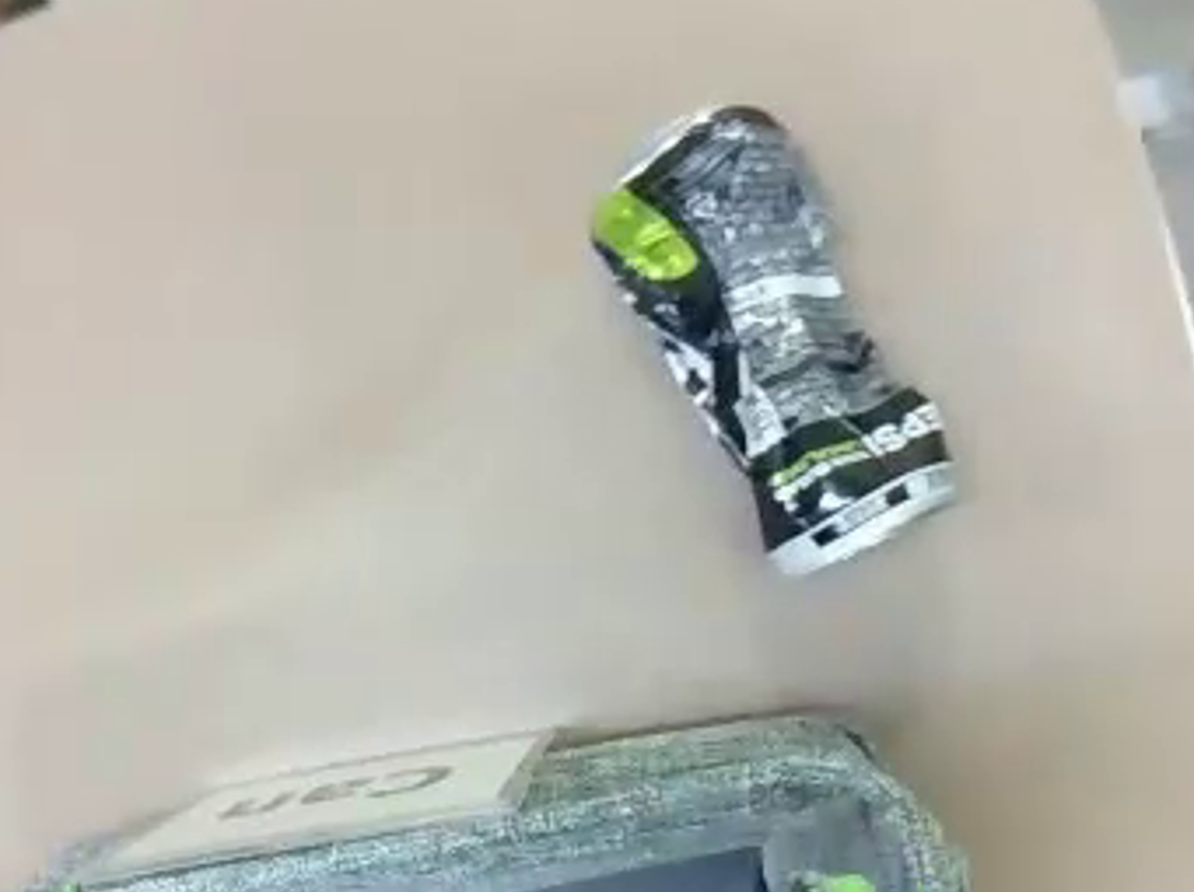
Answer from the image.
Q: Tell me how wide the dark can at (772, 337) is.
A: I'd put it at 5.5 cm.
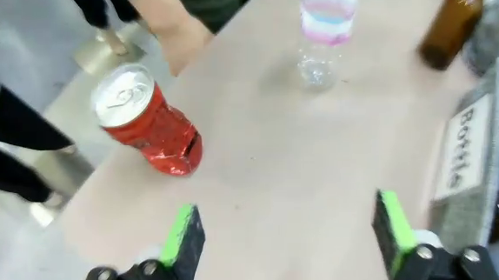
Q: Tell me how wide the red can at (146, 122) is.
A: I'd put it at 4.4 cm.
